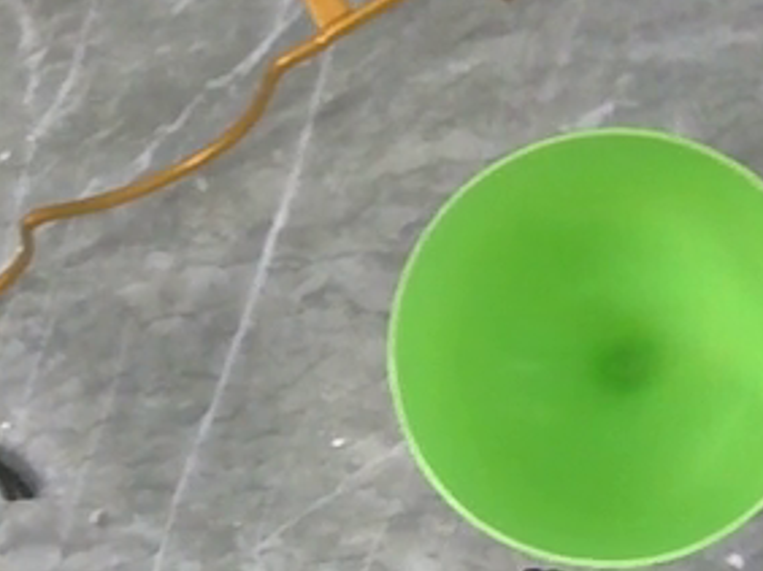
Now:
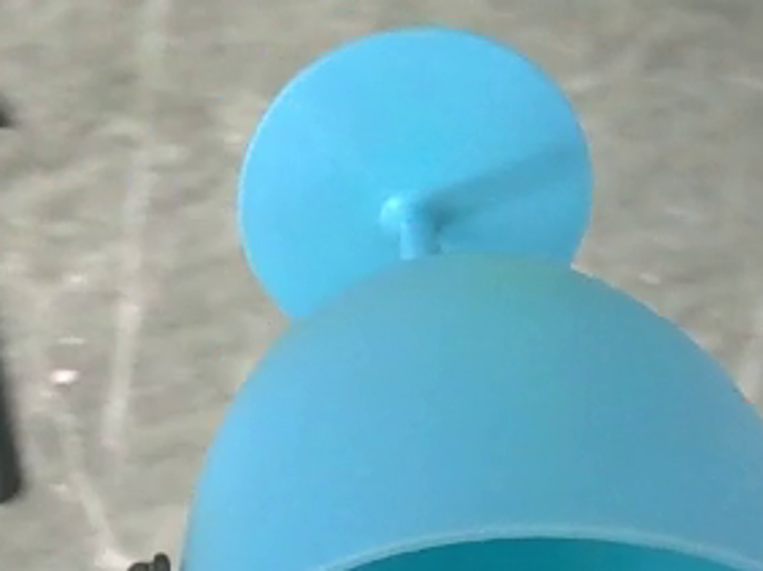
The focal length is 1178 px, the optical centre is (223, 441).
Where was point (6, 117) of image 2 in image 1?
[33, 490]
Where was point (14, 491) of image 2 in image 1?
out of view
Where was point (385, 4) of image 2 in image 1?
[419, 491]
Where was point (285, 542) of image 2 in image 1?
moved
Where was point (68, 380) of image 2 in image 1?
out of view
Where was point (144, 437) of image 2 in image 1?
out of view
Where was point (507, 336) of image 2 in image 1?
out of view
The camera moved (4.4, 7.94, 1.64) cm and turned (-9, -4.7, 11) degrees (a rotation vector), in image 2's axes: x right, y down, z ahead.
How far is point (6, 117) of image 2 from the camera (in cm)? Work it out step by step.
In image 1: (33, 490)
Lens distortion: small
Corrected for the turn = (33, 490) rotated by (9, 4.7, -11) degrees = (125, 332)
Disparity in y = 332 - 117 = 215 px
Pixels from centre = 332 - 441 = -109 px
Depth = (focal length * move down - pixels from centre * move ahead) / disparity = (1178 * 7.94 - (-109) * 1.64) / 215 = (9353.32 - (-178.76)) / 215 = 9532.08 / 215 = 44.3 cm
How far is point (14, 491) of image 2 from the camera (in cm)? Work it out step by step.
In image 1: out of view, so can't triangulate
Estimated depth ~ 48.4 cm
